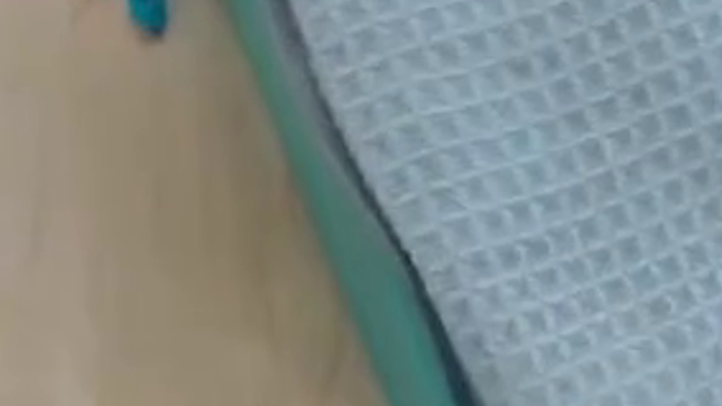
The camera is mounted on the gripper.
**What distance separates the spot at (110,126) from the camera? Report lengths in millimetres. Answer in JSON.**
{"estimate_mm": 260}

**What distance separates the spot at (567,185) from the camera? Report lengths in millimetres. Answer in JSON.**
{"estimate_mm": 177}

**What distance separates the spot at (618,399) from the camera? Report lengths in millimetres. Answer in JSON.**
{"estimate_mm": 163}

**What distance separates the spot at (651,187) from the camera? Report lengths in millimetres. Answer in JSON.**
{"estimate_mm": 175}

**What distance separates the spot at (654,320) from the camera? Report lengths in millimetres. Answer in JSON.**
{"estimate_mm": 168}

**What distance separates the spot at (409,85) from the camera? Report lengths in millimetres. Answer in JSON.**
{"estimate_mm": 189}

